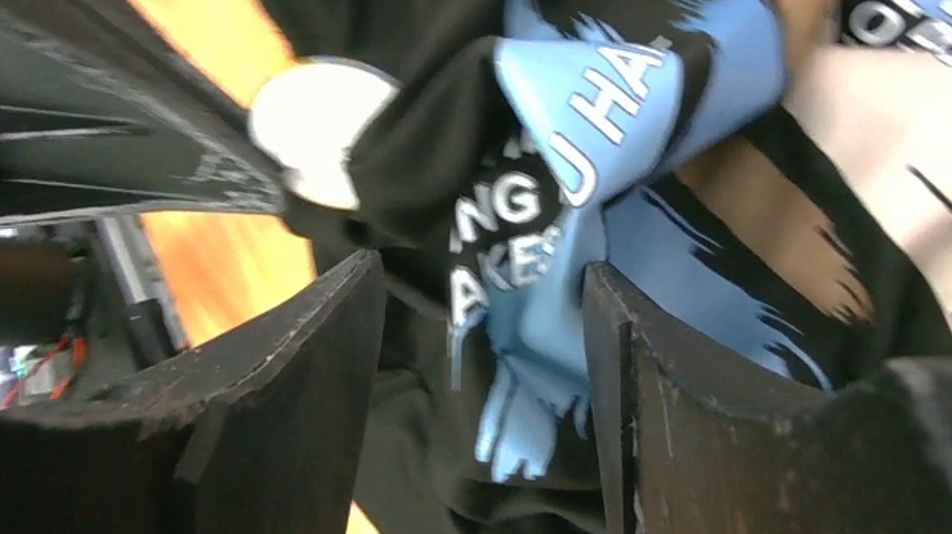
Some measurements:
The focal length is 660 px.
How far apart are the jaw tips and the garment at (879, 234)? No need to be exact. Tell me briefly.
Measured from the fingertips, the garment at (879, 234) is 9 cm away.
